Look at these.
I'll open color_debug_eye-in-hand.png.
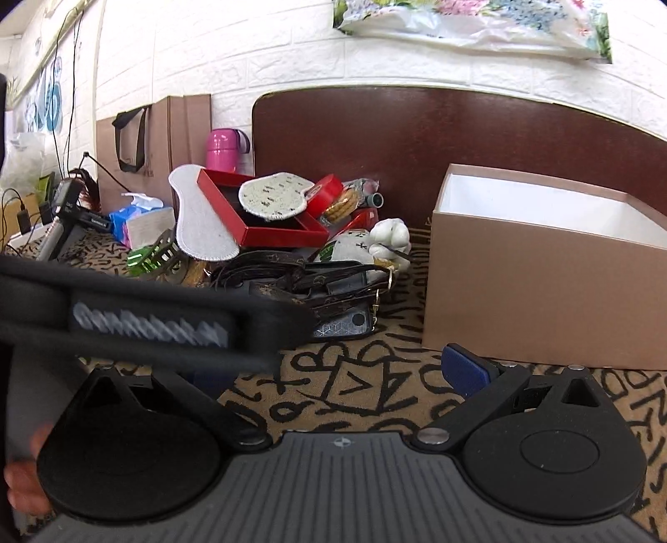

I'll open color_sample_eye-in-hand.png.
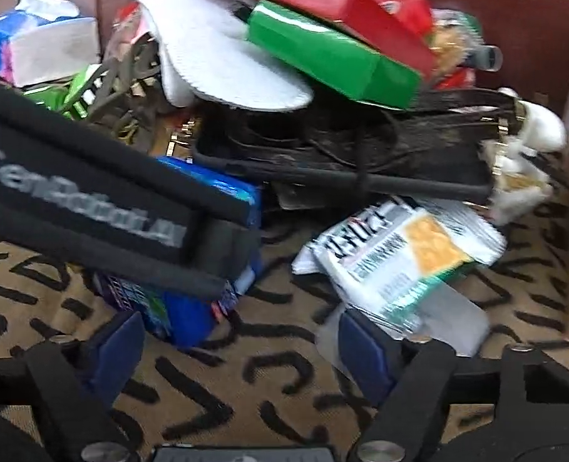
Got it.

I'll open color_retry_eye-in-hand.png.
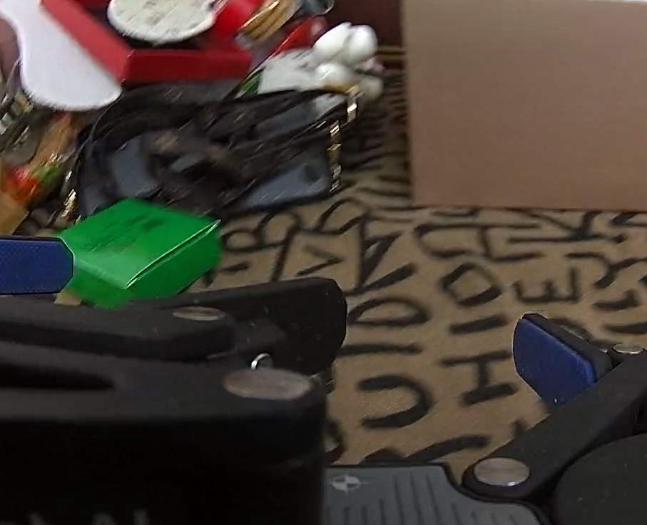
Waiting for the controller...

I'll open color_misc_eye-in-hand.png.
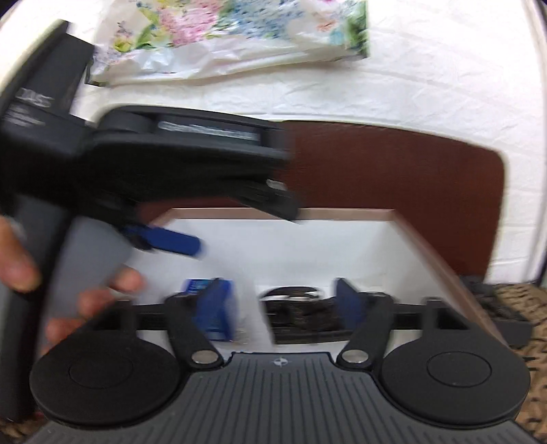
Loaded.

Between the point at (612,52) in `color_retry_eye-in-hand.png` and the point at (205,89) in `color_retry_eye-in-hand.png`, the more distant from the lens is the point at (205,89) in `color_retry_eye-in-hand.png`.
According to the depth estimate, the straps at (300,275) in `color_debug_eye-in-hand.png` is 10.5 inches from the camera.
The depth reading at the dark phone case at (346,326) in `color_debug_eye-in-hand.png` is 10.4 inches.
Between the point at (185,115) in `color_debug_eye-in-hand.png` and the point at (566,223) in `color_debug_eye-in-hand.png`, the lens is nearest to the point at (566,223) in `color_debug_eye-in-hand.png`.
